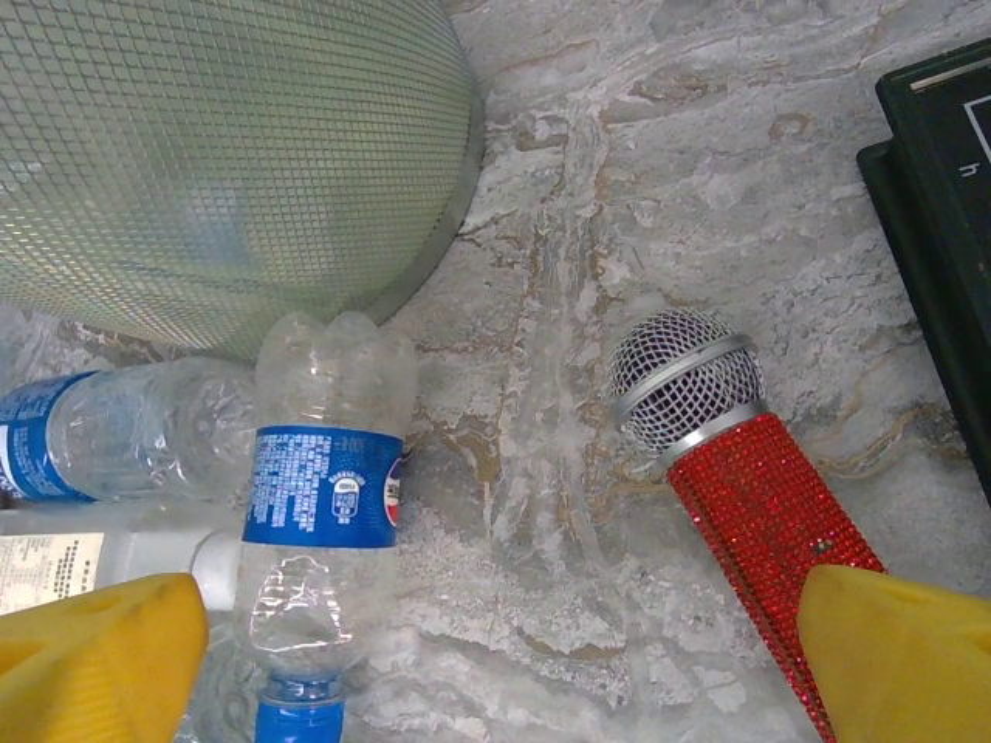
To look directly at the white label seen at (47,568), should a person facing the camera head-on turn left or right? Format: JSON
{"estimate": "right"}
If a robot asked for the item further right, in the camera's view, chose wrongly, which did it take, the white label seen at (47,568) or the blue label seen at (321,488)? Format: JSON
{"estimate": "the white label"}
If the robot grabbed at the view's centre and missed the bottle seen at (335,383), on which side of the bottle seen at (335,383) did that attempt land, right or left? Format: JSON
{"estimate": "right"}
